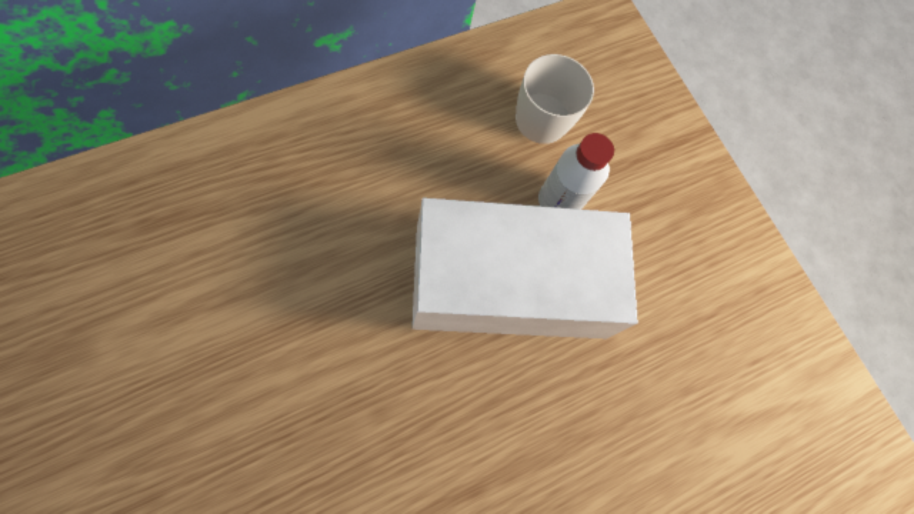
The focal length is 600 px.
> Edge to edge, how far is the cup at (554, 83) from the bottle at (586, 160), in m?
0.035
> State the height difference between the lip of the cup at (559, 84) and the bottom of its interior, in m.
0.058
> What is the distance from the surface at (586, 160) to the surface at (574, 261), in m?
0.087
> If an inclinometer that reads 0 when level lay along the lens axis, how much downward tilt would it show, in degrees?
70
